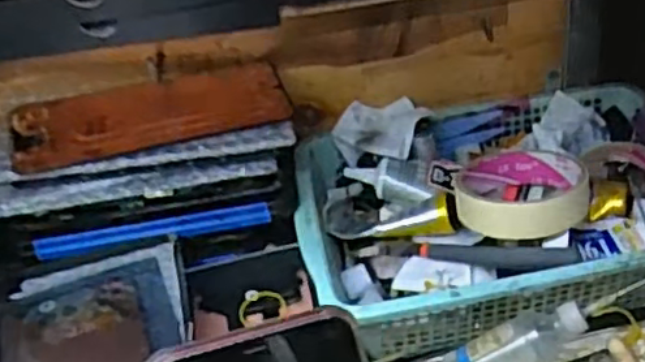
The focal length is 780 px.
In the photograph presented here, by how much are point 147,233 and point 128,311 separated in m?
0.064

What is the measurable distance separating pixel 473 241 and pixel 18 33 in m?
0.281

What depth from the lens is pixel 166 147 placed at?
0.486 metres

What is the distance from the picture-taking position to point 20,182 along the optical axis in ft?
1.618

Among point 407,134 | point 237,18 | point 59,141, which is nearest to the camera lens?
point 237,18

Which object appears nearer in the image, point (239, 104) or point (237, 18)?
point (237, 18)

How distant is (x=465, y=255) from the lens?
0.503 m

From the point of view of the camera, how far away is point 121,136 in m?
0.494

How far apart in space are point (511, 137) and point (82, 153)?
29.7 cm

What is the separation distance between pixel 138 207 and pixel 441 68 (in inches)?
9.05

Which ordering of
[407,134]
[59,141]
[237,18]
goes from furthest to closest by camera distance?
[407,134] > [59,141] > [237,18]

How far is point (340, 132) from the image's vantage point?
1.883ft

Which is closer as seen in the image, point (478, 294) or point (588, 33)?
point (478, 294)

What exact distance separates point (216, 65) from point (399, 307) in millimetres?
210

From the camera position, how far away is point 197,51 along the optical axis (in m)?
0.549

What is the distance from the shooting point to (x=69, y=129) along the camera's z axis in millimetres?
500

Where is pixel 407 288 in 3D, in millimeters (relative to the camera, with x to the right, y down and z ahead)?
(56, 70, 510)

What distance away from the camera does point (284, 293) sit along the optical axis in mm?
503

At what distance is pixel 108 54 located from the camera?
54.5 cm

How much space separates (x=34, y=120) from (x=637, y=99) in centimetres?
40.7

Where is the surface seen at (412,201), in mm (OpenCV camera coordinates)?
(62, 14, 539)

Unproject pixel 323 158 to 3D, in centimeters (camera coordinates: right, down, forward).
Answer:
(0.3, -1.6, 58.4)
